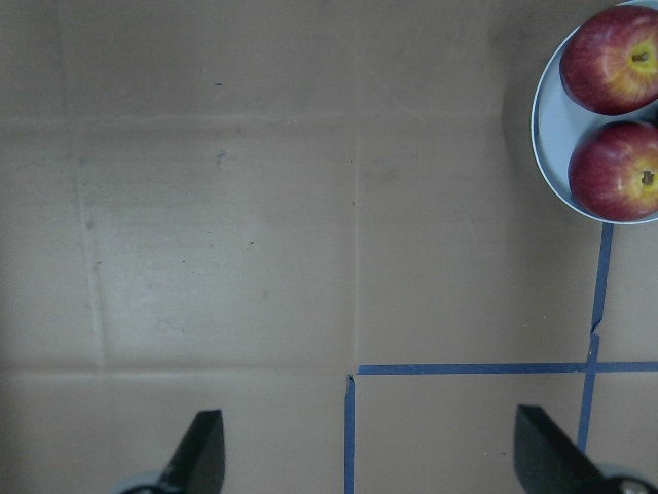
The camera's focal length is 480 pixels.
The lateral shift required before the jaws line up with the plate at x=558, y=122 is 18.3 cm to the right.
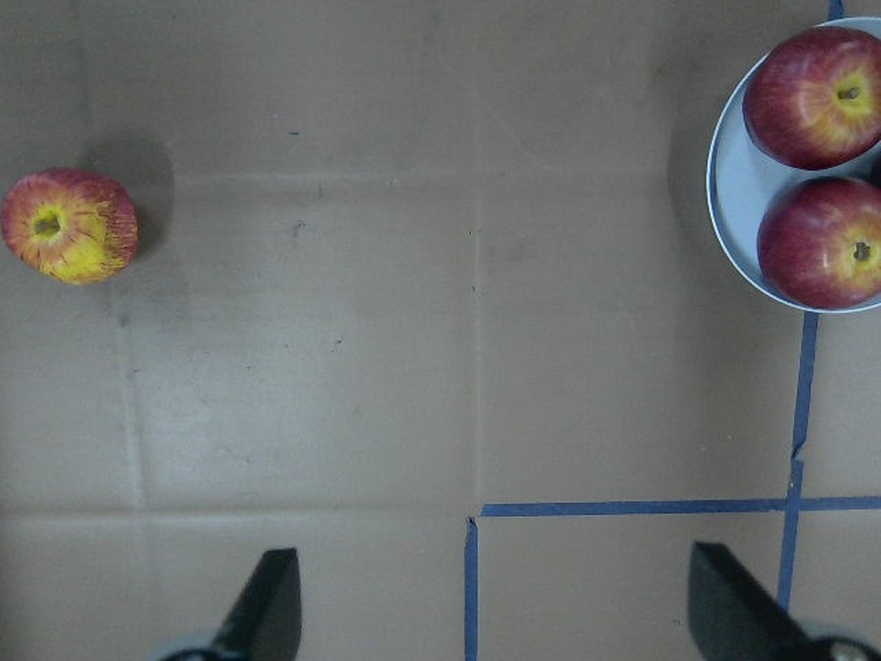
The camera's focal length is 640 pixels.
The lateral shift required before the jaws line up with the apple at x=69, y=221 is 22.9 cm to the left.
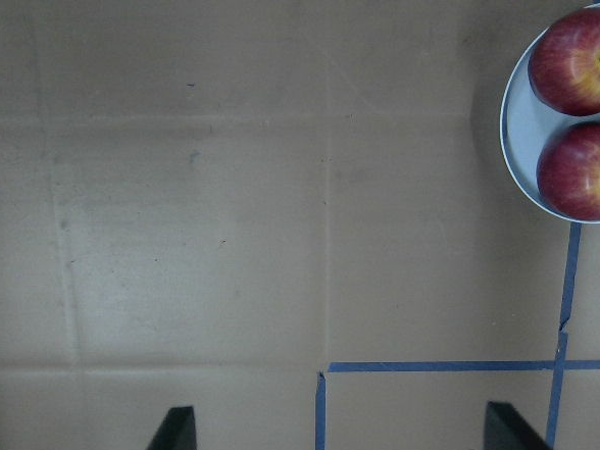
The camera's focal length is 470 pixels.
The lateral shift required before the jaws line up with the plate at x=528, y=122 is 18.4 cm to the right.
